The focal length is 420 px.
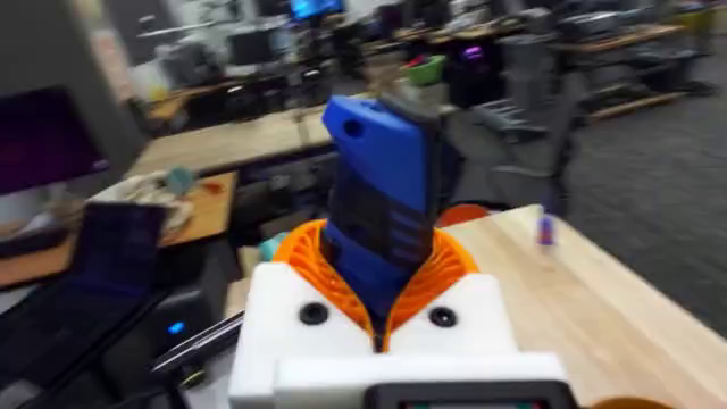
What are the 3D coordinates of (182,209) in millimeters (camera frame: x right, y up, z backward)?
(-668, -40, -1491)

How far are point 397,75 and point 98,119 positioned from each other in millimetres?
1972

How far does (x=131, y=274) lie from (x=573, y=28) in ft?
14.36

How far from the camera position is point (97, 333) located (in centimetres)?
82.6

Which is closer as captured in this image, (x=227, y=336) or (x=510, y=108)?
(x=227, y=336)

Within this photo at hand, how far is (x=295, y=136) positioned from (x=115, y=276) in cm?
151.8

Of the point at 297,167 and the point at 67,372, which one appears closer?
the point at 67,372

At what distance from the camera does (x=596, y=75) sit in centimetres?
442.9

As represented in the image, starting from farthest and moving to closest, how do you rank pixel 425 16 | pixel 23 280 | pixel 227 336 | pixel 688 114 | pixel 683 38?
pixel 425 16
pixel 683 38
pixel 688 114
pixel 23 280
pixel 227 336

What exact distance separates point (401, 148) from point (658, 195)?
3.18 meters

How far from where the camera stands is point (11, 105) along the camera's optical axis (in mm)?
1537

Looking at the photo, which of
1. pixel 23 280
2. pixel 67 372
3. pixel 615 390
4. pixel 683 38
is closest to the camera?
pixel 615 390

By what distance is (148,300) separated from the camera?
2.922ft

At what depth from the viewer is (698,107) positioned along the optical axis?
4.04m

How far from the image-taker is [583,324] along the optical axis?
2.201 ft

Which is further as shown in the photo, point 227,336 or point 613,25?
point 613,25

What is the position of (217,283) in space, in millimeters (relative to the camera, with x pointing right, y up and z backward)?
(-572, -323, -1575)

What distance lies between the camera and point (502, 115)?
405.6 centimetres

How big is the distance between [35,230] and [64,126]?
427mm

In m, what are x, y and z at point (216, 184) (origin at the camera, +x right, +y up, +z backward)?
(-0.660, 0.060, -1.803)

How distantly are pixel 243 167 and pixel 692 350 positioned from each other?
1.95 metres

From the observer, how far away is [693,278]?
2.01 metres

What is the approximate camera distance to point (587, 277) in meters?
0.77
